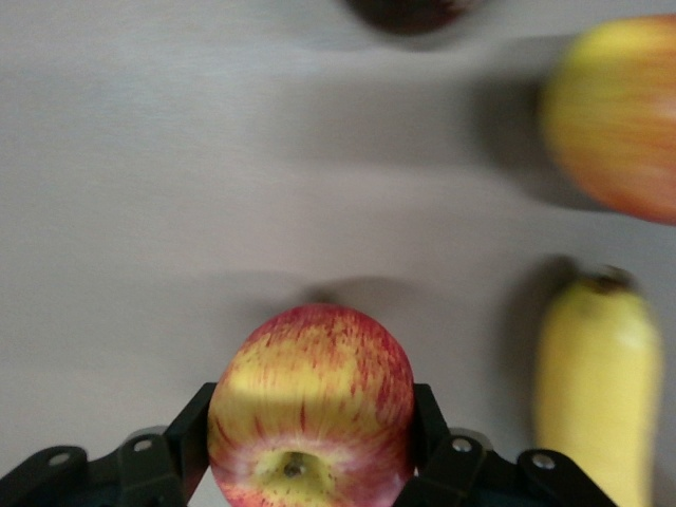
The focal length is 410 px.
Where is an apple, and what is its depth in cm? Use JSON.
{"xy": [311, 407], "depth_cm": 11.6}
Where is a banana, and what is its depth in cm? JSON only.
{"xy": [599, 363], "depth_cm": 15.5}
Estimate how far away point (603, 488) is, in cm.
16.9
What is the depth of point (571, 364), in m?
0.161
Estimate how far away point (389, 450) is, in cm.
11.9
